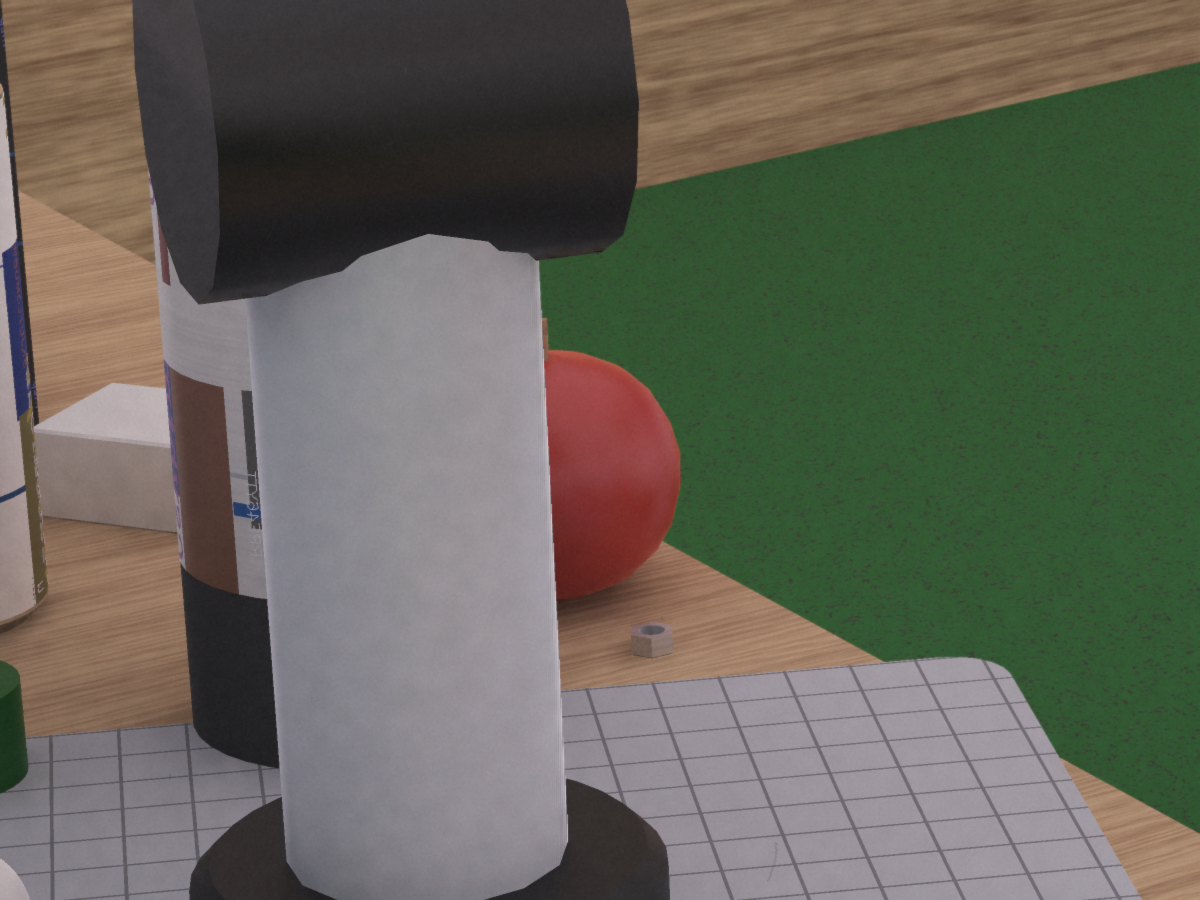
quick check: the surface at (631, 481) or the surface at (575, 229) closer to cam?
surface at (575, 229)
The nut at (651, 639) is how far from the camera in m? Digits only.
1.026
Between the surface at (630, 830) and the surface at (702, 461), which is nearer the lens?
surface at (630, 830)
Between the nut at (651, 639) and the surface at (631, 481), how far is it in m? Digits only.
0.040
